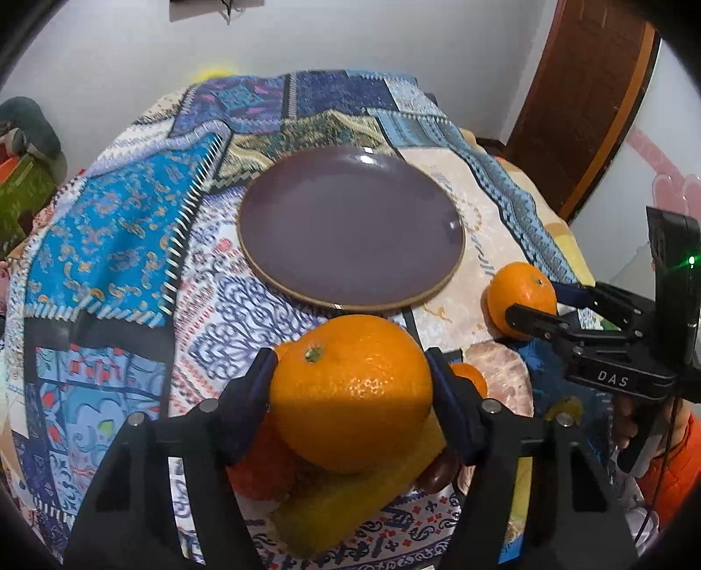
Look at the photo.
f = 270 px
<question>I'm wondering how far the purple plate seen at (350,228) is from the yellow fruit seen at (350,504). Answer in cm. Roughly is fine.</question>
<answer>20 cm.</answer>
<question>I'm wondering how far the pinkish fruit seen at (500,376) is from the spot at pixel (552,118). Answer in cm. Roughly is fine.</question>
<answer>212 cm.</answer>
<question>I'm wondering how far the spot at pixel (261,275) is from the spot at pixel (277,58). Answer in cm. Roughly is fine.</question>
<answer>125 cm.</answer>
<question>I'm wondering how far the spot at pixel (440,368) is from the spot at pixel (369,155). Answer in cm. Roughly is fine.</question>
<answer>24 cm.</answer>
<question>I'm wondering how far the spot at pixel (423,451) is from the spot at pixel (460,166). Answer in cm. Roughly is fine.</question>
<answer>35 cm.</answer>
<question>Depth to the yellow fruit seen at (350,504), please. Answer in cm. Roughly is fine.</question>
<answer>9 cm.</answer>
